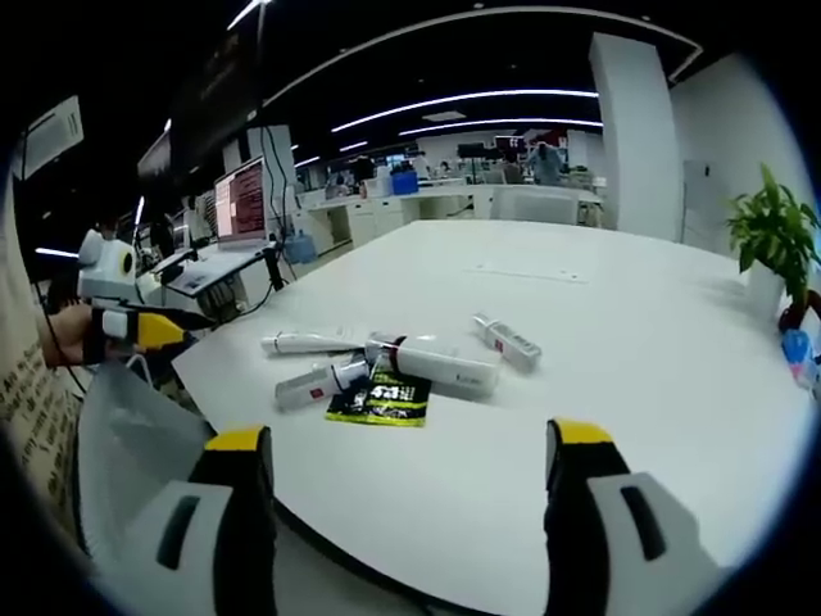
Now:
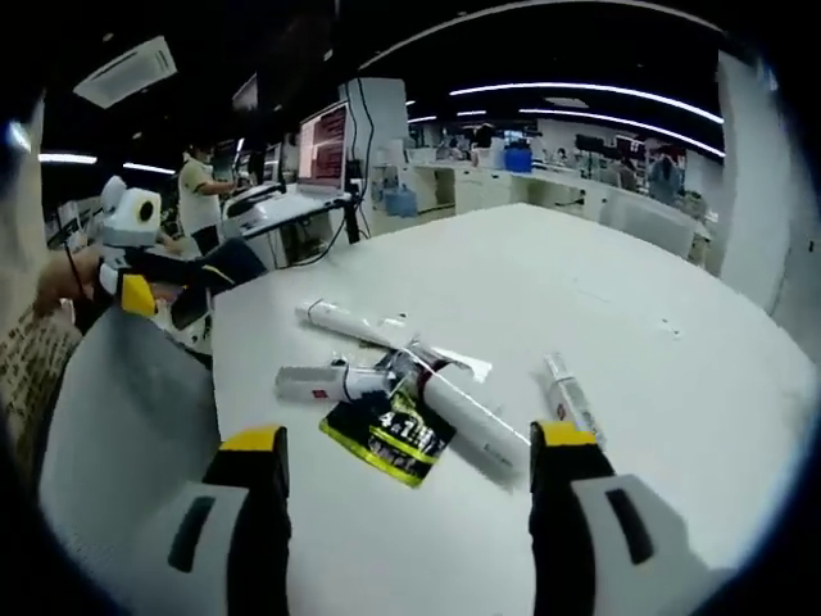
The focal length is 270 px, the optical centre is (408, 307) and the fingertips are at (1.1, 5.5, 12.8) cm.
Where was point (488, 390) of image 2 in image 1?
[441, 343]
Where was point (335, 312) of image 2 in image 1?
[298, 337]
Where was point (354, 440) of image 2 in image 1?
[358, 415]
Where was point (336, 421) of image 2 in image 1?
[337, 408]
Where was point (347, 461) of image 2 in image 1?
[358, 429]
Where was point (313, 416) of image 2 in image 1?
[317, 413]
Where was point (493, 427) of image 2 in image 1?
[457, 362]
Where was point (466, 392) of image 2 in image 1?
[427, 350]
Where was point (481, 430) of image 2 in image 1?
[449, 367]
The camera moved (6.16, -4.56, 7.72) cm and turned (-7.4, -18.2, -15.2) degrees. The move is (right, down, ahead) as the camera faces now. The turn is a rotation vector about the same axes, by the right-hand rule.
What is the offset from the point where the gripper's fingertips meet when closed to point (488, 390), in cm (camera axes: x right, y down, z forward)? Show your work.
In image 1: (441, 343)
Lens distortion: too large to triangulate
Estimated depth ≈ 22.0 cm
Right of the camera ≈ 7.0 cm
Down from the camera ≈ 7.2 cm
Offset = (right, down, depth) - fingertips = (7.0, 7.2, 22.0) - (1.1, 5.5, 12.8) = (5.9, 1.7, 9.2) cm
Between the fingers? no
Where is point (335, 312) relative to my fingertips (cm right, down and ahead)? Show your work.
In image 1: (298, 337)
Lens distortion: too large to triangulate
Estimated depth ≈ 35.9 cm
Right of the camera ≈ -9.9 cm
Down from the camera ≈ 0.7 cm
Offset = (right, down, depth) - fingertips = (-9.9, 0.7, 35.9) - (1.1, 5.5, 12.8) = (-11.0, -4.8, 23.1) cm
Between the fingers? no
